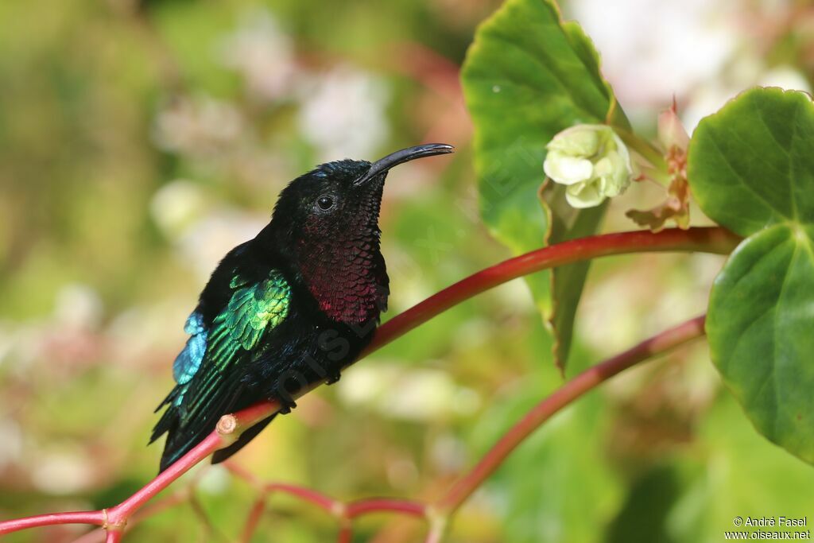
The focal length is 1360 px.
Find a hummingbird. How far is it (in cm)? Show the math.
Location: (284, 304)
Edges: (162, 471), (431, 143)
Apparent span = sqrt((431 - 162)**2 + (471 - 143)**2) = 424 px
Actual span ~ 10.4 cm
Depth = focal length * actual span / apparent span = 1360 * 10.4 / 424 = 33.4 cm
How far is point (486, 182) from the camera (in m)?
0.42
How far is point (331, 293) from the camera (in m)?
0.33
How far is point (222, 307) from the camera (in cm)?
33.7
